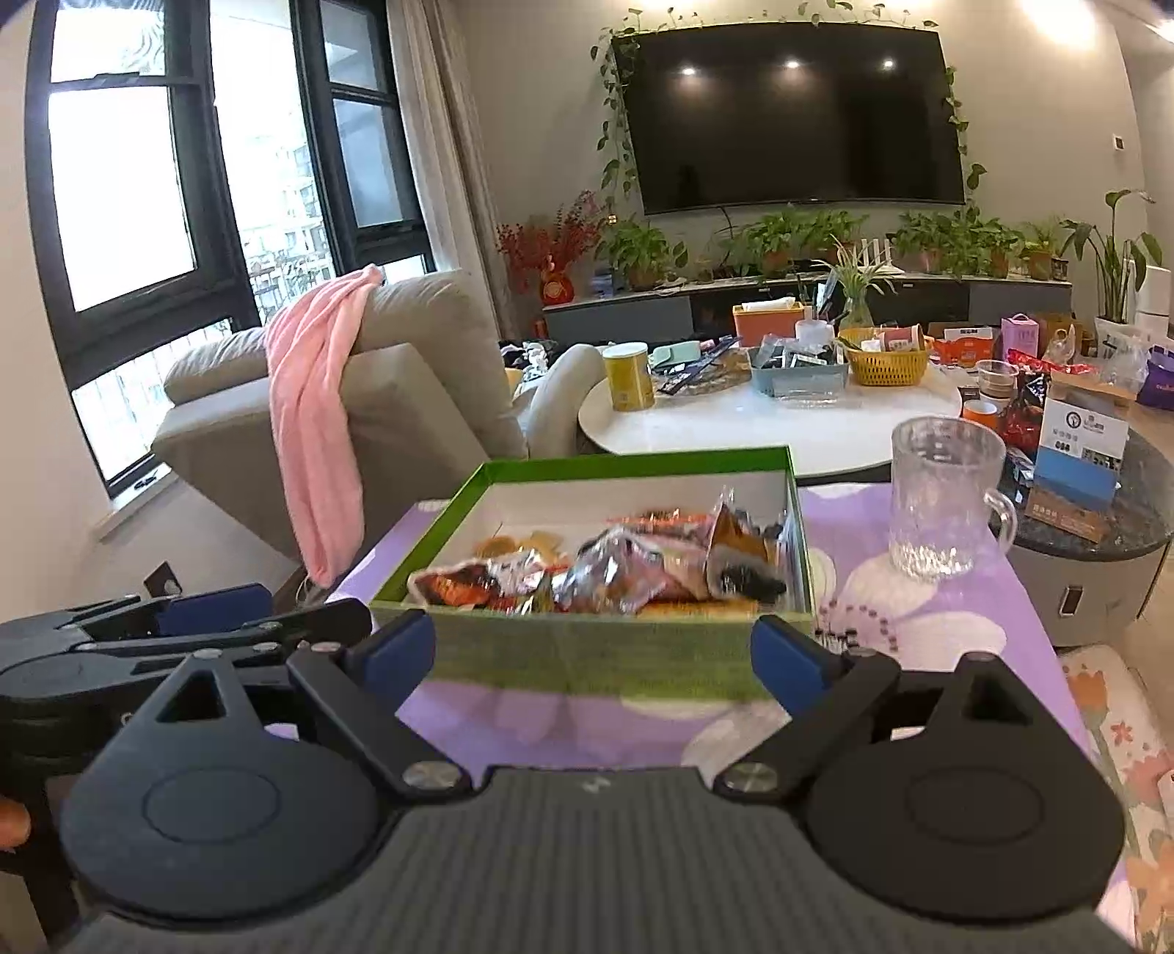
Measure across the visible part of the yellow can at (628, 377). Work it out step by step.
Real span ~ 12.8 cm
Opposite edges: (624, 343), (632, 410)
Span in the image = sqrt((632 - 624)**2 + (410 - 343)**2) = 67 px
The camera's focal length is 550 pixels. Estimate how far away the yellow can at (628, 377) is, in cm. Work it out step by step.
Depth = focal length * real span / span in the image = 550 * 12.8 / 67 = 105.1 cm
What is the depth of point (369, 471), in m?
0.66
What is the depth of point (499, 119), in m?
2.20
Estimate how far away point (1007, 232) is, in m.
1.78
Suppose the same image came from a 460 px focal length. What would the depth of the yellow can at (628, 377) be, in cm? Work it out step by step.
Depth = focal length * real span / span in the image = 460 * 12.8 / 67 = 87.9 cm
